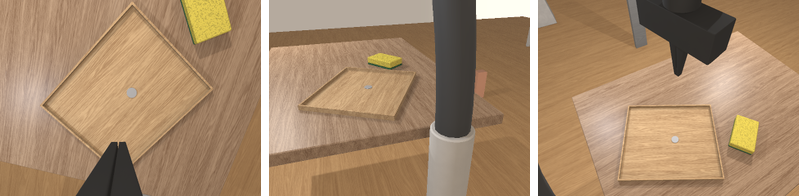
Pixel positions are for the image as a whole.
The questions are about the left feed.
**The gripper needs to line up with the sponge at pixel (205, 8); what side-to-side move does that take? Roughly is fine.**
Right: 0.15 m

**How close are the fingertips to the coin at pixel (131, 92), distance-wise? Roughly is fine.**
0.29 m

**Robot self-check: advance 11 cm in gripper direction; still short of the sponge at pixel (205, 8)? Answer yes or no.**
Yes

